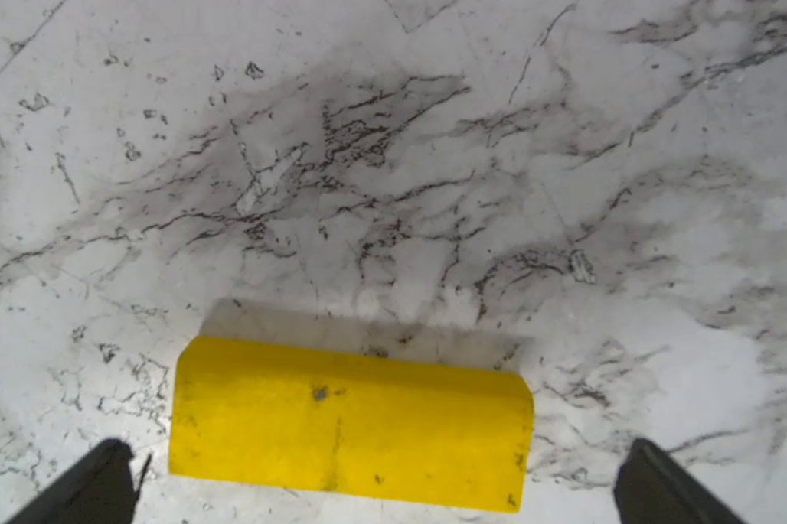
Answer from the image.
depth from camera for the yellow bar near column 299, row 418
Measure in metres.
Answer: roughly 0.130 m
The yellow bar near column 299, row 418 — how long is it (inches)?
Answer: roughly 3.5 in
